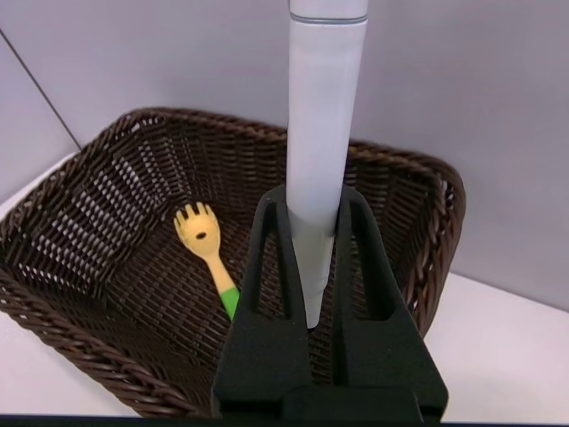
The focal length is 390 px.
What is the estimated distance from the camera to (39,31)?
37.2 cm

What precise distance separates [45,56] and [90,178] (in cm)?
18.1

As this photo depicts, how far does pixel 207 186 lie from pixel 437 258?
0.22 meters

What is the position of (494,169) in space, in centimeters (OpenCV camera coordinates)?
(12.1, -2.5, 22.6)

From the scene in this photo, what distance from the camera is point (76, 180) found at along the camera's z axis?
307 millimetres

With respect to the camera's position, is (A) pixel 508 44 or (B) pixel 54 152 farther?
(B) pixel 54 152

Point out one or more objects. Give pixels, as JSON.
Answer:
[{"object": "marker", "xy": [320, 148]}]

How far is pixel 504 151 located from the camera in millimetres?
215

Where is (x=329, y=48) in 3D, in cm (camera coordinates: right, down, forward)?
(1.0, -3.8, 8.9)

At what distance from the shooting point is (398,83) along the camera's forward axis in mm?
223

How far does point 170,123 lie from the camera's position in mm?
327

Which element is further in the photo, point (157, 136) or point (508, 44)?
point (157, 136)

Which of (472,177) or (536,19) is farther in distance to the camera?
(472,177)

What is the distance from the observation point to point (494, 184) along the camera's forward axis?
0.23 metres

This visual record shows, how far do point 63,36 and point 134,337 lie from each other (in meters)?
0.29

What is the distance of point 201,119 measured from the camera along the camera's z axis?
0.31m

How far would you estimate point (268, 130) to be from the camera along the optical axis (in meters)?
0.28

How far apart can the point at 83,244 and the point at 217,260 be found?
0.377ft
